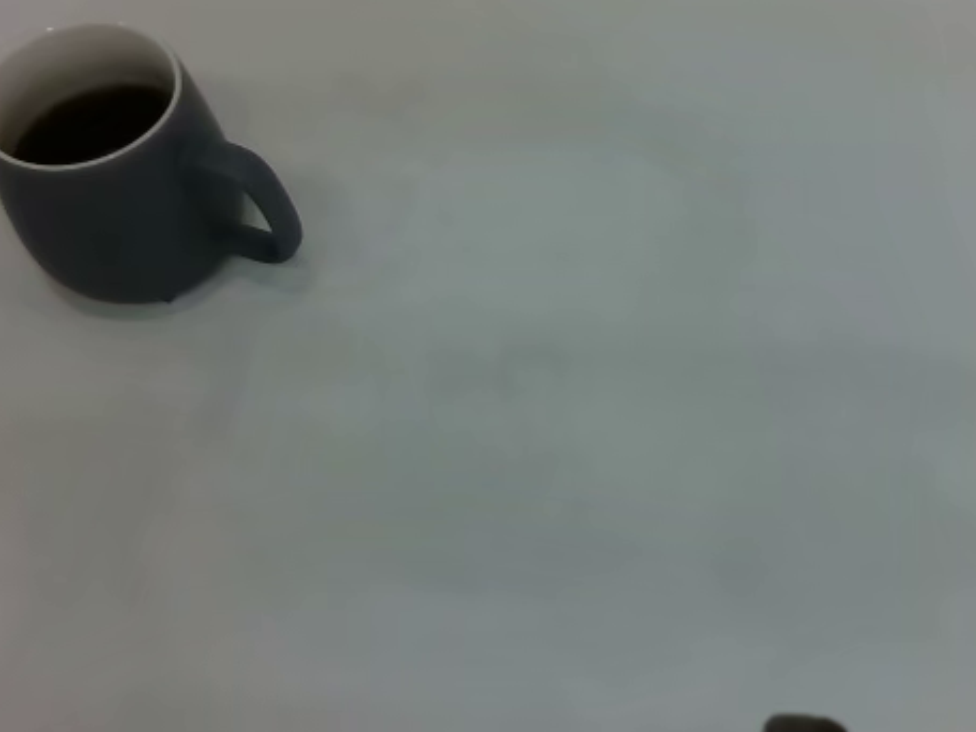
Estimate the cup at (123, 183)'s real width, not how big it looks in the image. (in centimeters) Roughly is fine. 10 cm
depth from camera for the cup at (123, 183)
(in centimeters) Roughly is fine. 51 cm
